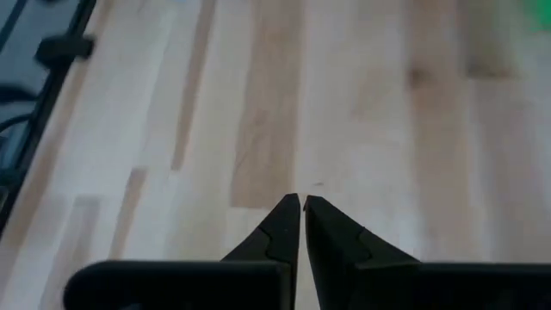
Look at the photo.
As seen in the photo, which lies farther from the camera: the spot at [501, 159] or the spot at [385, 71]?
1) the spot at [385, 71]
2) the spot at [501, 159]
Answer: 1)
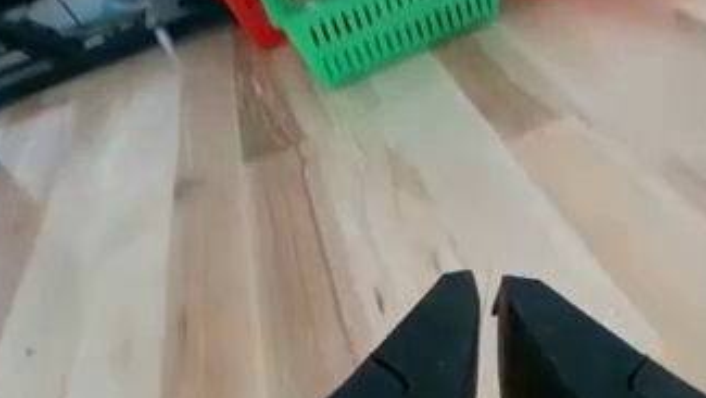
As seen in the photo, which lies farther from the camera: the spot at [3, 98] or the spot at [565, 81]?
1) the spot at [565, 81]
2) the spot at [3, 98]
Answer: 2)
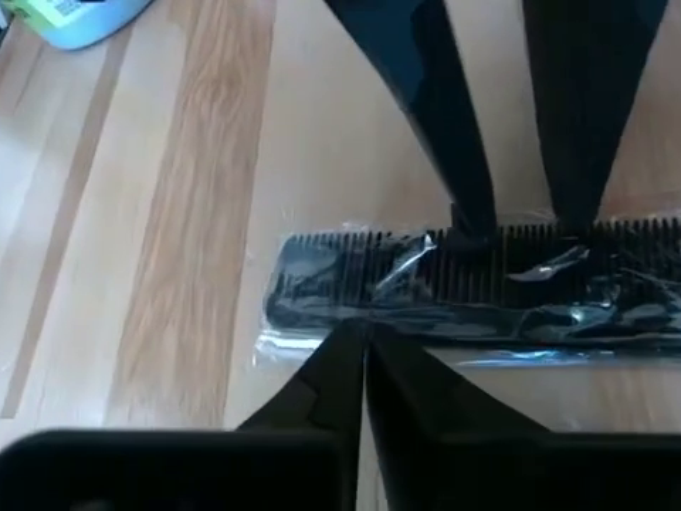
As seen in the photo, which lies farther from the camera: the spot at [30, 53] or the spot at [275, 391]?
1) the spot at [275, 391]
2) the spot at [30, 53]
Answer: 2)
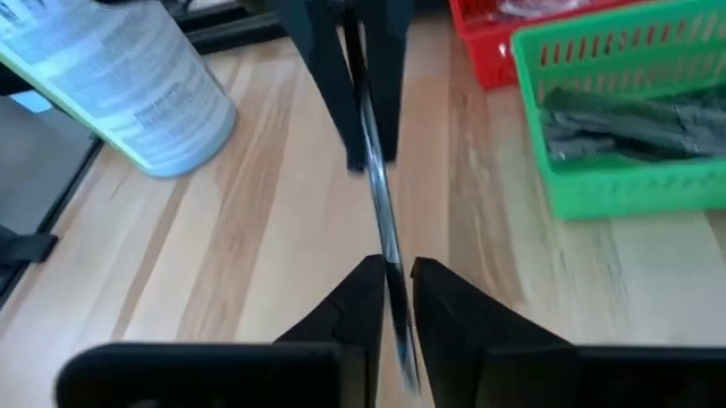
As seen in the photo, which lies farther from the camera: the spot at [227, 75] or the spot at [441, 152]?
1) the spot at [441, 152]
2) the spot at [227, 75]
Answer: 2)
